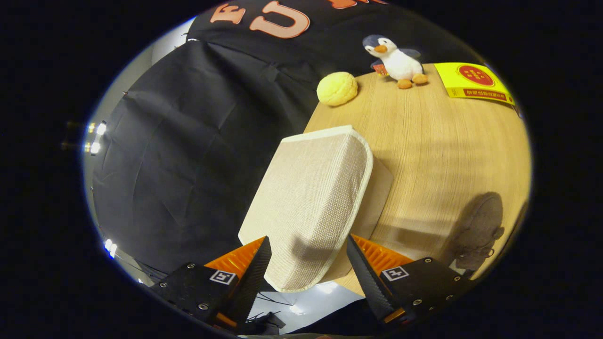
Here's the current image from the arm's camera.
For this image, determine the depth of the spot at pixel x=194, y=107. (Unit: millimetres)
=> 599 mm
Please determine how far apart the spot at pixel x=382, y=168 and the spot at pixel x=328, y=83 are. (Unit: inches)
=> 17.8 in
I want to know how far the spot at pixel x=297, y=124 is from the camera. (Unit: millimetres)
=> 1002 mm
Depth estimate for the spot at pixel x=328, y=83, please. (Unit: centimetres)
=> 47.9 cm
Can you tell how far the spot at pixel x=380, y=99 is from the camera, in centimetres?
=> 40.6 cm
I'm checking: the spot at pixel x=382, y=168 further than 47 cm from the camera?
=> no
